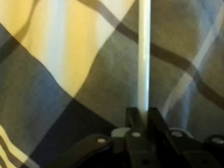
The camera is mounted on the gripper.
Where along the depth axis is the spot at pixel (x=17, y=14), counting from the camera in millimetres?
207 mm
How far is the spot at pixel (x=10, y=49) from me, looking through this camera in millimetres?
200 mm
Give an estimate of the distance between the spot at pixel (x=114, y=100) and the spot at pixel (x=180, y=91). (in millimetres)
58 mm
What's the z-distance of the spot at pixel (x=205, y=158) from the camera in millimetres?
100 mm
Let me know the depth of the spot at pixel (x=180, y=91). (in millimetres)
215 mm
Please tell me the depth of the spot at pixel (x=6, y=15) as seen from the camera. (in millimetres)
206 mm
